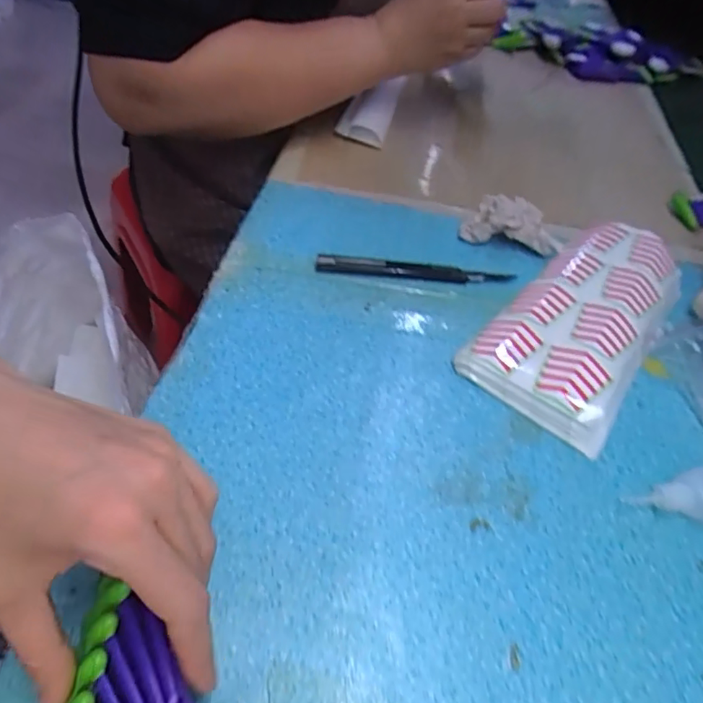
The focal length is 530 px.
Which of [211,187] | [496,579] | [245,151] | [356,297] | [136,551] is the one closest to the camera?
[136,551]

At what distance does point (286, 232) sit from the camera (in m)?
0.46

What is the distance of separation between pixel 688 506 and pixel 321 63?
17.84 inches

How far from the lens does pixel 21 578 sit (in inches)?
7.31

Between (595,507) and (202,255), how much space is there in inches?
19.97

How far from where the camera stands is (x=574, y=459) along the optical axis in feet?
1.11

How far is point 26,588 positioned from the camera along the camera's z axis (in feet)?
0.61

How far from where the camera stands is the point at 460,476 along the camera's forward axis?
0.32m

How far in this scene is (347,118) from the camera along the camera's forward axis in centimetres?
56.2

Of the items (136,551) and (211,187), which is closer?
(136,551)

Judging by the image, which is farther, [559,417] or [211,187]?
[211,187]

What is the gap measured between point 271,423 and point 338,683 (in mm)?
146

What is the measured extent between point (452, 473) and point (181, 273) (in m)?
0.48

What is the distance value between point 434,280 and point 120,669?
0.33 meters

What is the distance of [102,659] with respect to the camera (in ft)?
0.68

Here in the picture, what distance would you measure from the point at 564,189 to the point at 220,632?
611mm

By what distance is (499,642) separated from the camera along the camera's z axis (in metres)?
0.26

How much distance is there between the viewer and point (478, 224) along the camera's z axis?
0.47m

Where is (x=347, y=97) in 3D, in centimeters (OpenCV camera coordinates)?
(-0.4, -25.8, 54.2)

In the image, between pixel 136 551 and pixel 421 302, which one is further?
pixel 421 302

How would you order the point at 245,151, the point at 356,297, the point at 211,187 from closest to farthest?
the point at 356,297 < the point at 245,151 < the point at 211,187

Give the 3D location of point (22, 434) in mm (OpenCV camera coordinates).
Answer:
(-118, 30, 191)

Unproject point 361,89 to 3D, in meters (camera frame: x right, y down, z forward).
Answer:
(0.010, -0.267, 0.544)
